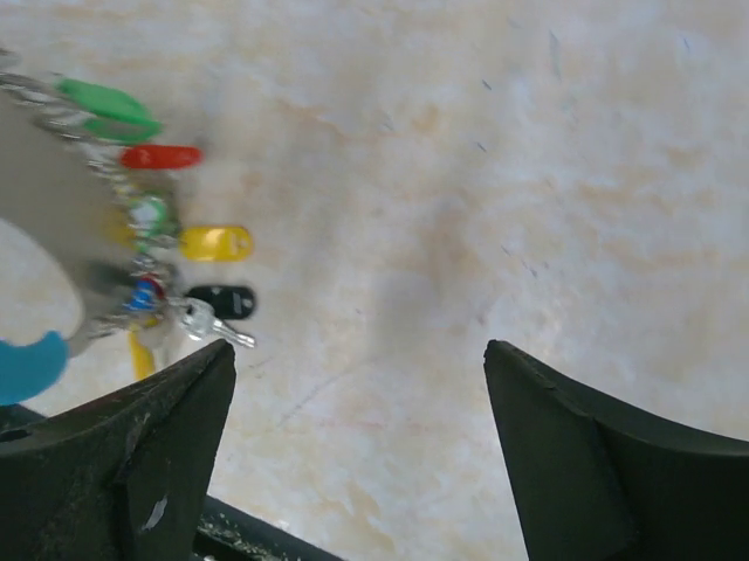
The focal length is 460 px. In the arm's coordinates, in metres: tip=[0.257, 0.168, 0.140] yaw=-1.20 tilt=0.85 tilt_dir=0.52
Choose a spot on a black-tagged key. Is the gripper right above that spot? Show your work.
Black-tagged key: pixel (232, 303)
Going straight down, the gripper lands at: (402, 310)
Error right in the picture ≈ -0.108 m
Error up in the picture ≈ 0.002 m
Picture right, in the arm's axes = (cos(yaw), sin(yaw)) = (cos(-1.20), sin(-1.20)) = (0.362, -0.932)
Picture up, in the arm's axes = (-sin(yaw), cos(yaw)) = (0.932, 0.362)
Move = error right × picture right + error up × picture up = -0.108 × (0.362, -0.932) + 0.002 × (0.932, 0.362) = (-0.037, 0.101) m
Target = tip + move = (0.257, 0.168) + (-0.037, 0.101) = (0.220, 0.269) m
Distance to move = √((-0.037)² + 0.101²) = 0.108 m
Lined up (within 0.02 m)? 0.108 ≥ 0.02, so no
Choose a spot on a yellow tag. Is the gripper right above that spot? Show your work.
Yellow tag: pixel (201, 242)
Going straight down, the gripper lands at: (402, 310)
Error right in the picture ≈ -0.126 m
Error up in the picture ≈ 0.041 m
Picture right, in the arm's axes = (cos(yaw), sin(yaw)) = (cos(-1.20), sin(-1.20)) = (0.362, -0.932)
Picture up, in the arm's axes = (-sin(yaw), cos(yaw)) = (0.932, 0.362)
Move = error right × picture right + error up × picture up = -0.126 × (0.362, -0.932) + 0.041 × (0.932, 0.362) = (-0.007, 0.132) m
Target = tip + move = (0.257, 0.168) + (-0.007, 0.132) = (0.250, 0.300) m
Distance to move = √((-0.007)² + 0.132²) = 0.132 m
Lined up (within 0.02 m)? 0.132 ≥ 0.02, so no
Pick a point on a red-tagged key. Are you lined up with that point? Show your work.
Red-tagged key: pixel (144, 157)
Going straight down, the gripper lands at: (402, 310)
Error right in the picture ≈ -0.139 m
Error up in the picture ≈ 0.086 m
Picture right, in the arm's axes = (cos(yaw), sin(yaw)) = (cos(-1.20), sin(-1.20)) = (0.362, -0.932)
Picture up, in the arm's axes = (-sin(yaw), cos(yaw)) = (0.932, 0.362)
Move = error right × picture right + error up × picture up = -0.139 × (0.362, -0.932) + 0.086 × (0.932, 0.362) = (0.030, 0.161) m
Target = tip + move = (0.257, 0.168) + (0.030, 0.161) = (0.287, 0.329) m
Distance to move = √(0.030² + 0.161²) = 0.164 m
Lined up (within 0.02 m)? 0.164 ≥ 0.02, so no
